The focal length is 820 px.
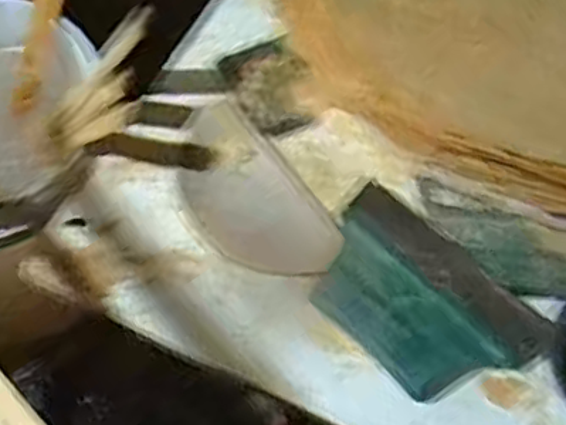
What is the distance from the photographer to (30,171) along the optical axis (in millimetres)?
830

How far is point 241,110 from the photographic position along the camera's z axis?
78.9 cm

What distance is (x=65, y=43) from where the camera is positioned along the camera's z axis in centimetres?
85.7

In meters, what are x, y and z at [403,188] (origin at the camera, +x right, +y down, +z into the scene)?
(0.109, -0.023, 0.758)

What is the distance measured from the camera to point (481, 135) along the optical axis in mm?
741

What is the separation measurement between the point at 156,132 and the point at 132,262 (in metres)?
0.14

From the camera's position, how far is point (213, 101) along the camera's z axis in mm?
793

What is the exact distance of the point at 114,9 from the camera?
131.9 cm

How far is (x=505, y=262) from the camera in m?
0.72

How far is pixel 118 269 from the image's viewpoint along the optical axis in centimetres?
69.3

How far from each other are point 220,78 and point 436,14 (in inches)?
8.70

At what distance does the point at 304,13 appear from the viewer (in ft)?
2.63

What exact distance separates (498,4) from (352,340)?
384 millimetres

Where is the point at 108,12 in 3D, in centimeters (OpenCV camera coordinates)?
(-28.5, -32.5, 131.5)

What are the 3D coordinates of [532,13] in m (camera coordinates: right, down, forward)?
(0.250, -0.200, 0.832)

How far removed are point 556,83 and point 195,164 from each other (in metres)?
0.34

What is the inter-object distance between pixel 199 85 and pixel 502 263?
33.8 cm

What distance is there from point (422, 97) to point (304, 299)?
0.709ft
